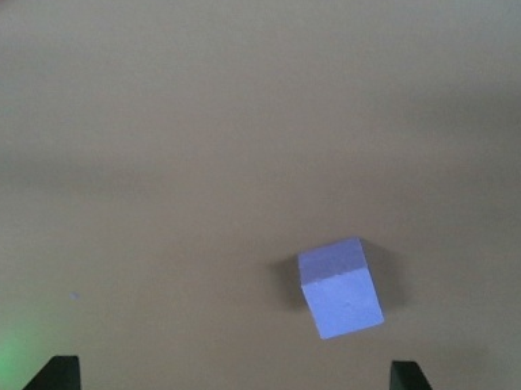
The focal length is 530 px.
On which side of the gripper's jaws does the purple block @ (x=338, y=287) appear in the photo, left or right?
Answer: right
If the gripper were moved 60 cm forward, would its fingertips pass beyond the purple block @ (x=338, y=287)? Return a boolean.
Answer: true
